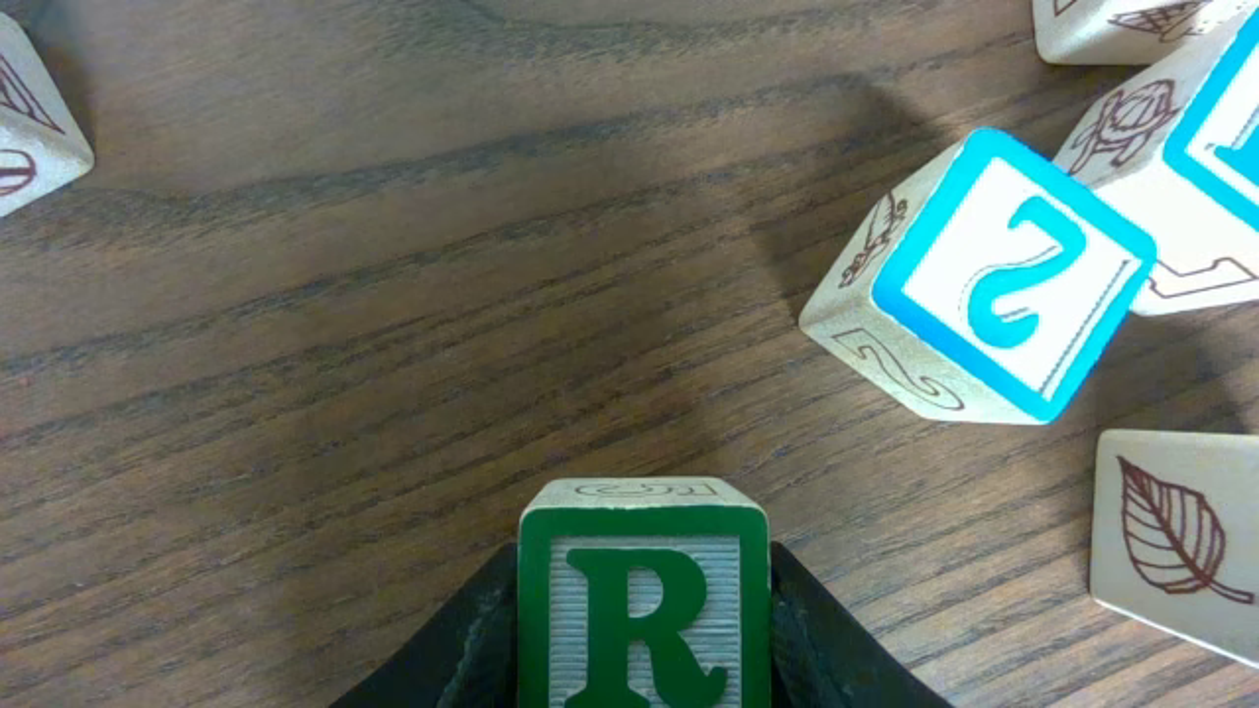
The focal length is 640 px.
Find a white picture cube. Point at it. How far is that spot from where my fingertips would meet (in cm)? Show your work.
Where the fingertips would meet: pixel (627, 581), depth ≈ 9.5 cm
White picture cube: pixel (972, 297), depth ≈ 8.1 cm
Forward = object depth - fingertip depth = 8.1 - 9.5 = -1.4 cm
Right of the fingertips ≈ 4.4 cm
Down from the fingertips ≈ -4.1 cm
Total distance = sqrt(forward^2 + right^2 + down^2) = sqrt((-1.4)^2 + 4.4^2 + (-4.1)^2) = 6.2 cm
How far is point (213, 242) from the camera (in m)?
0.107
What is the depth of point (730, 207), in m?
0.112
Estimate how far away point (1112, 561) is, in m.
0.105
